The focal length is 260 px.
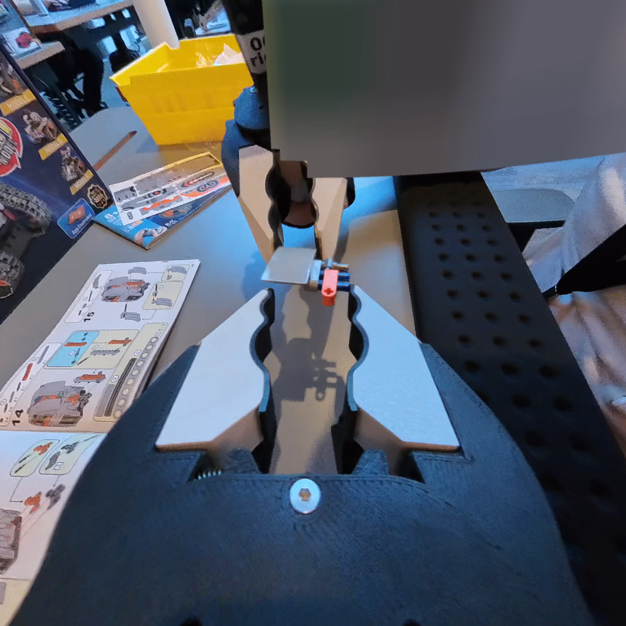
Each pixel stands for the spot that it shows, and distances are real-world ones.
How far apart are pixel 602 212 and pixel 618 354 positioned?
9.5cm

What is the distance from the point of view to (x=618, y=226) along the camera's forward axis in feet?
0.551

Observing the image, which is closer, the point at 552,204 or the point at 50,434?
the point at 50,434

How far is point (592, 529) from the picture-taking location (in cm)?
12.9

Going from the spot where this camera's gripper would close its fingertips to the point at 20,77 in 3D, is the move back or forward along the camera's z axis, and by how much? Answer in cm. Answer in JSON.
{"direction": "forward", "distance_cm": 12.0}

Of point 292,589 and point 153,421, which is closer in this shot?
point 292,589

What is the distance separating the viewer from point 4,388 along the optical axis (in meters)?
0.219

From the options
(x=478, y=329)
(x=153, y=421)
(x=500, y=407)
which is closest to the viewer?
(x=153, y=421)

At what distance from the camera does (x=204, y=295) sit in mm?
268

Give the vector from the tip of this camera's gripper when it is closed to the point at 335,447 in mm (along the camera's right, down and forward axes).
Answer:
(16, 106, 27)

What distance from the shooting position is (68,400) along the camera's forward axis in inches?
8.15

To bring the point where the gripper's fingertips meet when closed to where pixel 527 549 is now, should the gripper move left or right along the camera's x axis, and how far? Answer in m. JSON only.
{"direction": "right", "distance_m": 0.038}

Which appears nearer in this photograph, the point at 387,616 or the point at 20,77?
the point at 387,616

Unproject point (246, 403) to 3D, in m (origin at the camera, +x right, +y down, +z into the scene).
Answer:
(-0.018, 0.025, 0.073)

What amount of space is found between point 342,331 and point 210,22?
4.562 feet

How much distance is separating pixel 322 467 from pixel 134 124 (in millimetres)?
752

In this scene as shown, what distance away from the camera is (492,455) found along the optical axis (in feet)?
0.197

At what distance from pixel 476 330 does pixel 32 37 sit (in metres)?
2.536

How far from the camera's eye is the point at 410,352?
0.293 ft

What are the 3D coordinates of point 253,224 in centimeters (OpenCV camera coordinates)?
(-3.8, -5.8, 17.0)

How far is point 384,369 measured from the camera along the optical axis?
83 millimetres

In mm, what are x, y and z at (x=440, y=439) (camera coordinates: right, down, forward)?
(31, 31, 64)

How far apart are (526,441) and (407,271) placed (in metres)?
0.161

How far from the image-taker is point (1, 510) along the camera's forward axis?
16.2 centimetres

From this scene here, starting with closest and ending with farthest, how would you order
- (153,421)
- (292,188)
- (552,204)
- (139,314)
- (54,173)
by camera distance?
(153,421) < (292,188) < (139,314) < (54,173) < (552,204)

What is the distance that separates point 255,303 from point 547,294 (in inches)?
9.64

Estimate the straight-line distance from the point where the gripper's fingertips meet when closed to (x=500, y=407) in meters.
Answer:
0.140
